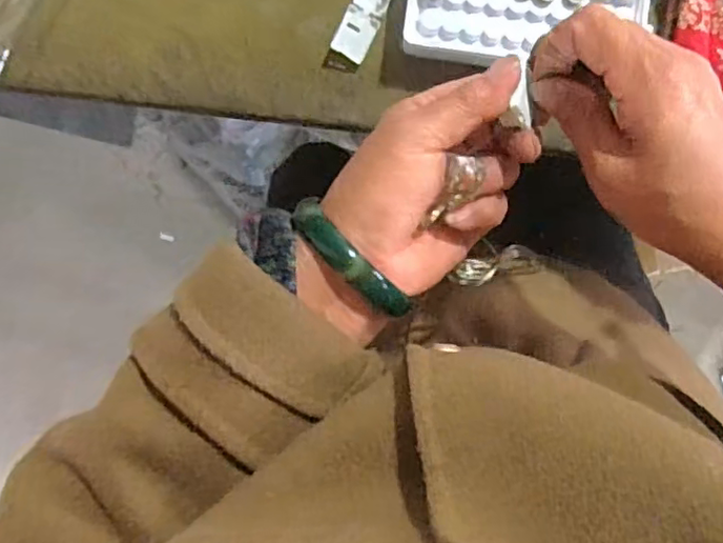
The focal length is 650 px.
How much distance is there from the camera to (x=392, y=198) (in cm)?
27.4

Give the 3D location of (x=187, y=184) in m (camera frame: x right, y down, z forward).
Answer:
(-0.276, -0.147, 1.134)

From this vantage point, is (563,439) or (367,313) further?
(367,313)

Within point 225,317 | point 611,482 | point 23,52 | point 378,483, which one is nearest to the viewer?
point 611,482

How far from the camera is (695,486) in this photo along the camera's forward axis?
18.3 centimetres

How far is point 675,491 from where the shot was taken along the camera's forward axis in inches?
7.32

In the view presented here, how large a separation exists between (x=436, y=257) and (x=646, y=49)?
13.1 cm

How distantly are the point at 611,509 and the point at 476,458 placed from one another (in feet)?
0.160

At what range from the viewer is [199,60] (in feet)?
1.270

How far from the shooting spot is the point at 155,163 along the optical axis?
1.139m

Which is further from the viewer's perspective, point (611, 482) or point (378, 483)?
point (378, 483)

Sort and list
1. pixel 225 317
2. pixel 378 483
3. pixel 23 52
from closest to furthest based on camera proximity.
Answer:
pixel 378 483 → pixel 225 317 → pixel 23 52

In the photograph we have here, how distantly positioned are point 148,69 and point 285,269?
0.179 metres

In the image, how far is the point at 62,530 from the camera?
28.0 cm

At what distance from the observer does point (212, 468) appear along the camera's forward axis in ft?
0.946

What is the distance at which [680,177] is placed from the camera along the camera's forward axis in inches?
9.22

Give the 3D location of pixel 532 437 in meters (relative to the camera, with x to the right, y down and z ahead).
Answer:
(0.059, 0.056, 0.220)

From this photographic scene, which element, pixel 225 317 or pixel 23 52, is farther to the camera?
pixel 23 52

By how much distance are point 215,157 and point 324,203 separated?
73.0cm

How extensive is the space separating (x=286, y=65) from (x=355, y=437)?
8.67 inches

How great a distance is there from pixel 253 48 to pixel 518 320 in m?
0.228

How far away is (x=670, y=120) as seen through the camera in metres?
0.230

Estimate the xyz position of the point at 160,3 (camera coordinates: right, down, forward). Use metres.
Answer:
(-0.112, -0.154, 0.390)
